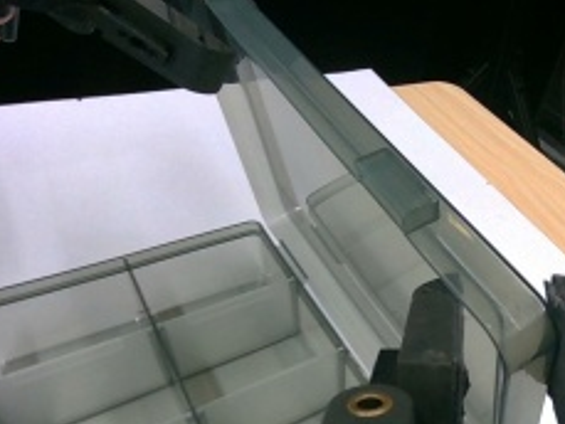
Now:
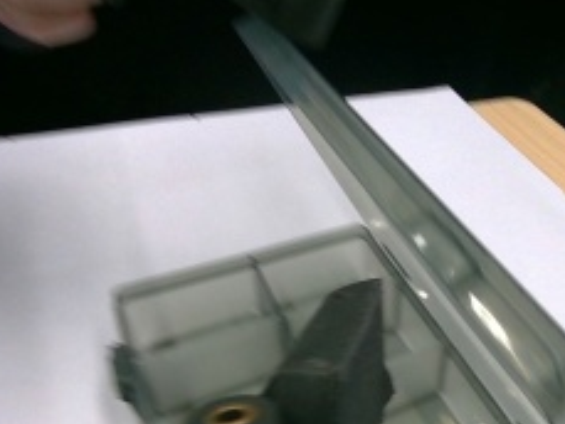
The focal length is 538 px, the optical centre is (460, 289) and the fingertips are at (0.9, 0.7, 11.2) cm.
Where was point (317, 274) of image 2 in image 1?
[202, 277]
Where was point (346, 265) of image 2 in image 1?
[238, 266]
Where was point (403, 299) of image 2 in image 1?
[299, 301]
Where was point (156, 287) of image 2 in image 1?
[7, 299]
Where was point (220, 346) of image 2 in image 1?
[85, 362]
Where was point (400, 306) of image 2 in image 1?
[298, 309]
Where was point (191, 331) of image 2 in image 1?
[54, 346]
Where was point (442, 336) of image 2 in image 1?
[337, 339]
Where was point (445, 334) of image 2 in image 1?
[339, 337]
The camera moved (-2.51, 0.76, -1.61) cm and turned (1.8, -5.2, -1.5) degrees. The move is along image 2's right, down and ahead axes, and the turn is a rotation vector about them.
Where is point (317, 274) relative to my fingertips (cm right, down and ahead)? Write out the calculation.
Match in image 1: (202, 277)
Lens distortion: small
Without the rotation = (202, 277) rotated by (-1.8, 5.2, 1.5) degrees = (260, 288)
Disparity in x = 260 − 317 = -57 px
Pixels from centre = 260 − 460 = -200 px
Depth = (focal length × move right − pixels from centre × move ahead) / disparity = (538 × (-2.51) − (-200) × (-1.61)) / (-57) = (-1350.38 − 322) / (-57) = -1672.38 / (-57) = 29.3 cm
Right of the camera = (x − centre x) × depth / focal length = (317 − 460) × 29.3 / 538 = -7.8 cm
Down from the camera = (y − centre y) × depth / focal length = (274 − 289) × 29.3 / 538 = -0.8 cm
Offset = (right, down, depth) − fingertips = (-7.8, -0.8, 29.3) − (0.9, 0.7, 11.2) = (-8.7, -1.5, 18.1) cm
Between the fingers? no
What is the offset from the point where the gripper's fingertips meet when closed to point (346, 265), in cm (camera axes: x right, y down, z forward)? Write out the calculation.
Match in image 1: (238, 266)
Lens distortion: small
Without the rotation = (238, 266) rotated by (-1.8, 5.2, 1.5) degrees = (294, 278)
Disparity in x = 294 − 346 = -52 px
Pixels from centre = 294 − 460 = -166 px
Depth = (focal length × move right − pixels from centre × move ahead) / disparity = (538 × (-2.51) − (-166) × (-1.61)) / (-52) = (-1350.38 − 267.26) / (-52) = -1617.64 / (-52) = 31.1 cm
Right of the camera = (x − centre x) × depth / focal length = (346 − 460) × 31.1 / 538 = -6.6 cm
Down from the camera = (y − centre y) × depth / focal length = (265 − 289) × 31.1 / 538 = -1.4 cm
Offset = (right, down, depth) − fingertips = (-6.6, -1.4, 31.1) − (0.9, 0.7, 11.2) = (-7.5, -2.1, 19.9) cm
Between the fingers? no
